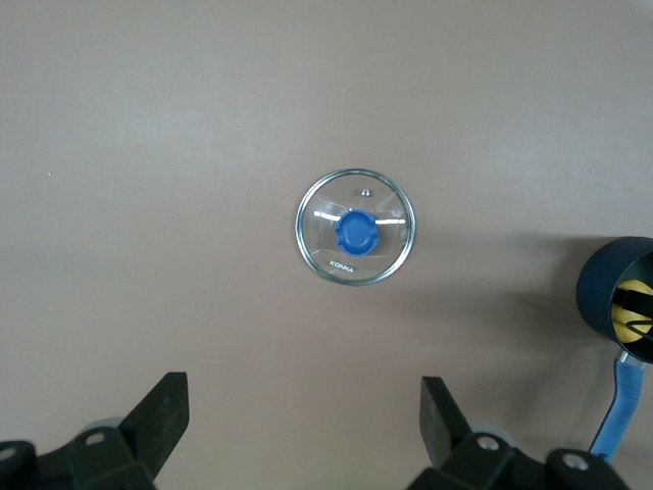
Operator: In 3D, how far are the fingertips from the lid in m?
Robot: 0.376 m
